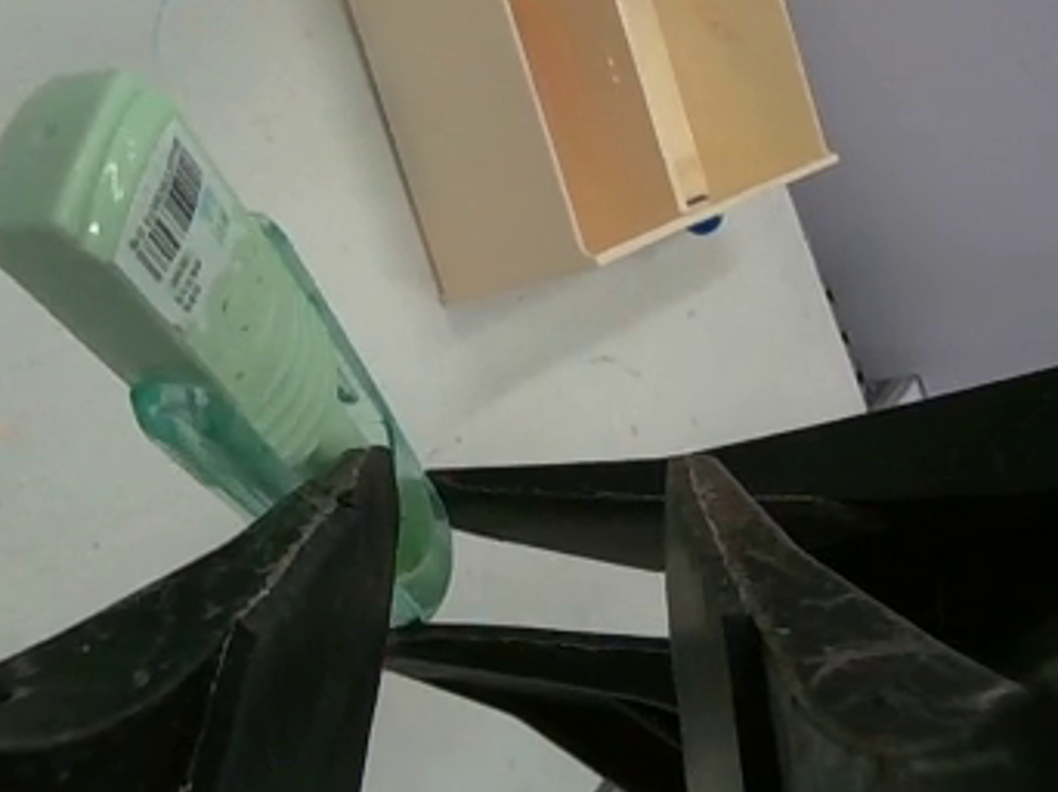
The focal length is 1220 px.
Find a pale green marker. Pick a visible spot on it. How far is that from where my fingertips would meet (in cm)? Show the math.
Where the fingertips would meet: at (526, 479), depth ≈ 14.9 cm
Pale green marker: at (116, 221), depth ≈ 10.8 cm
Forward = object depth − fingertip depth = 10.8 − 14.9 = -4.1 cm
Right of the fingertips ≈ -3.5 cm
Down from the fingertips ≈ -2.8 cm
Total distance = √(forward² + right² + down²) = √((-4.1)² + (-3.5)² + (-2.8)²) = 6.1 cm
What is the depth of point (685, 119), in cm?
63.0
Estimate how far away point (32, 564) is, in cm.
32.3
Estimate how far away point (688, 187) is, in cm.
62.0
